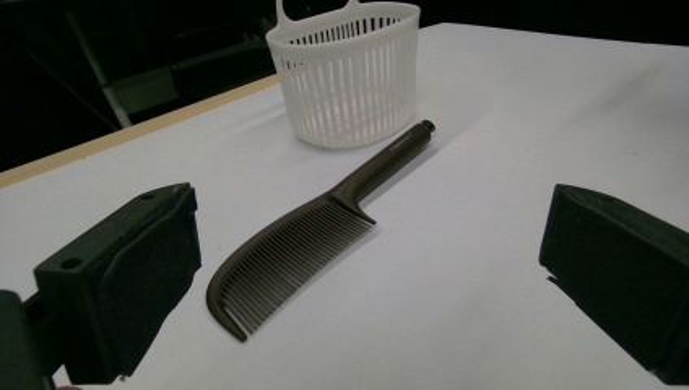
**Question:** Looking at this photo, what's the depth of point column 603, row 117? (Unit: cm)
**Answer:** around 31.3 centimeters

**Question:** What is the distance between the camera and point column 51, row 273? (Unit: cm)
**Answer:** around 5.5 centimeters

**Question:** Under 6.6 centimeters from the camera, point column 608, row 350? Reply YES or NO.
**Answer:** NO

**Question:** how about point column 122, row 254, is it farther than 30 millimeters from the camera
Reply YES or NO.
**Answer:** YES

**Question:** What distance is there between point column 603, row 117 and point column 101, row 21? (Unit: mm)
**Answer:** around 1621 millimeters

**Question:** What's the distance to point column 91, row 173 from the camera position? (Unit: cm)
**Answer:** around 32.4 centimeters

